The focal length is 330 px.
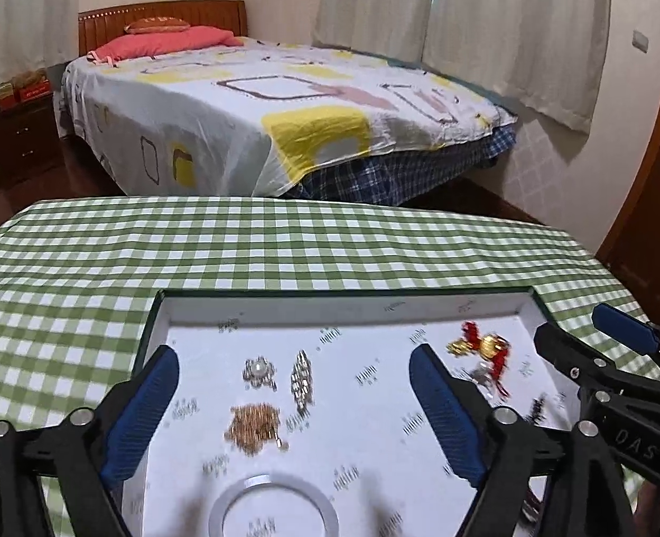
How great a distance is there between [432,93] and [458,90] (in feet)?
1.102

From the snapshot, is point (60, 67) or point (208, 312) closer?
point (208, 312)

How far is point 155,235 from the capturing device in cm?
32.6

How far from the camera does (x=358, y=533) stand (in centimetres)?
13.8

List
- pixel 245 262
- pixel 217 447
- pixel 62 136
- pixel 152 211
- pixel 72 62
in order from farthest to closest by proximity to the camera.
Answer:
pixel 62 136 > pixel 72 62 > pixel 152 211 > pixel 245 262 > pixel 217 447

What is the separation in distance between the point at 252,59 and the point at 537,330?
1273 millimetres

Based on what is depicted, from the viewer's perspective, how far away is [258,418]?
0.605 ft

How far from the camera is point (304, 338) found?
0.237 m

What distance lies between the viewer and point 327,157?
0.489 metres

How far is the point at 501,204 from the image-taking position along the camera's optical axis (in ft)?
5.054

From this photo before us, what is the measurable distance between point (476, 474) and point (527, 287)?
0.866ft

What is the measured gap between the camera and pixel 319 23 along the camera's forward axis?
1.634 metres

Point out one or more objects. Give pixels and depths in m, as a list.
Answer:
- white tray [200, 304]: 0.218 m
- green-checked counter [31, 292]: 0.212 m

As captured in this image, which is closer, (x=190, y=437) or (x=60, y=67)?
(x=190, y=437)

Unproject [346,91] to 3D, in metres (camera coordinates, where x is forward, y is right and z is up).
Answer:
(0.650, 0.045, 0.391)

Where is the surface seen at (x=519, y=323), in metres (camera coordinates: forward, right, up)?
(0.281, 0.189, -0.054)

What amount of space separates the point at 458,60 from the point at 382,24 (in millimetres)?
468

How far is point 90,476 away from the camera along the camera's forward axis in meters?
0.045
